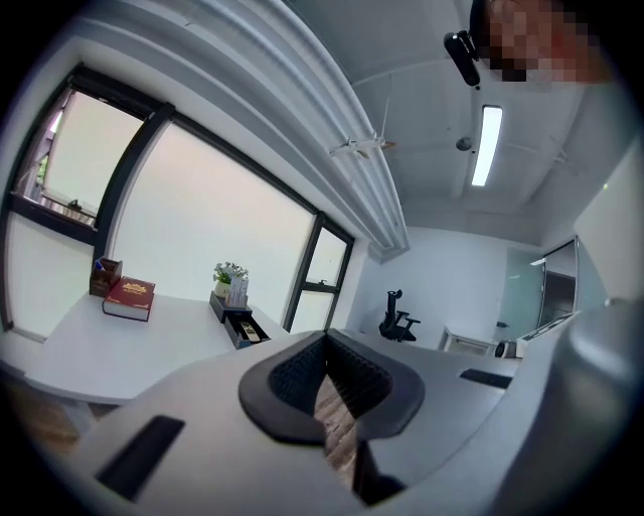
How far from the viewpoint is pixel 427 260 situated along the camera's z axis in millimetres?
2552

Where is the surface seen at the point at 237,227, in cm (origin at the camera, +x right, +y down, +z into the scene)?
(-68.3, -24.0, 112.0)

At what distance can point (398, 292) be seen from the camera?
2.31 meters

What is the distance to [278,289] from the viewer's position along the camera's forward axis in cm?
154.6

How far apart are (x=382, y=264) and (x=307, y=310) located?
1914 millimetres

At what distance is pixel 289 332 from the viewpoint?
64.00 inches

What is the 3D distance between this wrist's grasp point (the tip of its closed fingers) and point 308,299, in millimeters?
1903

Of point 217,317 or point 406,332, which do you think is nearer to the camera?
point 217,317

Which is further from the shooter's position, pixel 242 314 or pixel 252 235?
pixel 252 235

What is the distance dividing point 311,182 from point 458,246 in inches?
111.95

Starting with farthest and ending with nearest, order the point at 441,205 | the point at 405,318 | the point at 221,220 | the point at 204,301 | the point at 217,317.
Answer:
the point at 441,205
the point at 405,318
the point at 221,220
the point at 204,301
the point at 217,317

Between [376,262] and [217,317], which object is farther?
[376,262]

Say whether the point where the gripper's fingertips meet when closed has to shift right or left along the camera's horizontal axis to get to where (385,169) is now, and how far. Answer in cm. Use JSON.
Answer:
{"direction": "right", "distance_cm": 49.7}

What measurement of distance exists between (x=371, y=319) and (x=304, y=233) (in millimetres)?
2276

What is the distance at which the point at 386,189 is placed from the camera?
129.5cm

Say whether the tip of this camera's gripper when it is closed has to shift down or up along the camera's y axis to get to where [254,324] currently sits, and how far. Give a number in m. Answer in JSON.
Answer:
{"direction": "down", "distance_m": 0.253}

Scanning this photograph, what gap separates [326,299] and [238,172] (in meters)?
1.95

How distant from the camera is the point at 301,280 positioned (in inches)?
65.47

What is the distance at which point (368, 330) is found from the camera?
2841mm

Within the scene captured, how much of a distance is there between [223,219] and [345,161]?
104.8cm

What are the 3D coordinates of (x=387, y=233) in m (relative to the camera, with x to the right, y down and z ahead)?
(1.084, -0.395, 2.399)

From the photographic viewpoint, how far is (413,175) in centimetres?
242.6

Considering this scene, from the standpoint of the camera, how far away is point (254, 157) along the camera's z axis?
3.291 feet

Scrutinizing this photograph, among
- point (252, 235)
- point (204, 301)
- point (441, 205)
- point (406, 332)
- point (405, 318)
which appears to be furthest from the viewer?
point (441, 205)

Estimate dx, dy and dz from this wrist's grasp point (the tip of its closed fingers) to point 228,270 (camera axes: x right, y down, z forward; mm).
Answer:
(-465, 13, 561)

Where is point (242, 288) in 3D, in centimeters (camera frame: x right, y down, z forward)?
(-39.5, 15.6, 68.5)

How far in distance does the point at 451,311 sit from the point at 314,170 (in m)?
2.97
